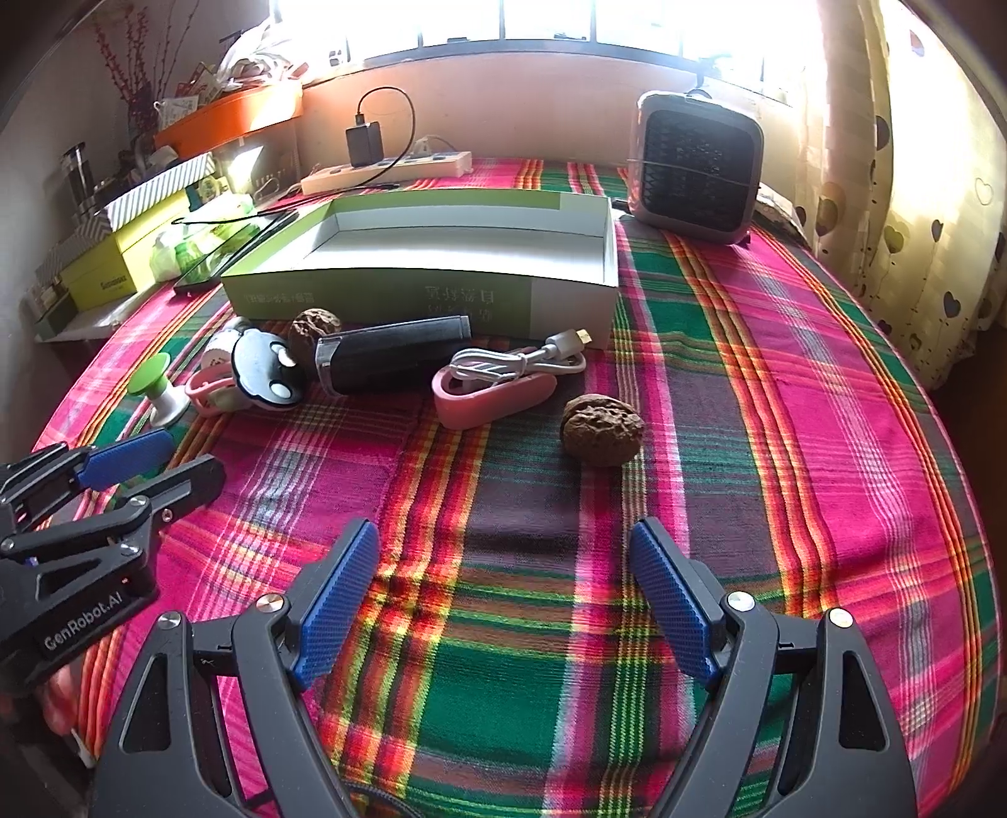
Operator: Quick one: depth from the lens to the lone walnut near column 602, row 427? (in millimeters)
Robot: approx. 122 mm
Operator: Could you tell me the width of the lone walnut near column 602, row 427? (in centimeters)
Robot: approx. 2.9 cm
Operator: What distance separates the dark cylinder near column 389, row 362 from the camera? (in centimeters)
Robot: approx. 15.1 cm
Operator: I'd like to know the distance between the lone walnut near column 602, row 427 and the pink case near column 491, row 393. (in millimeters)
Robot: approx. 43 mm
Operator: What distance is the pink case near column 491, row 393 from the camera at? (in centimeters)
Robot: approx. 14.2 cm
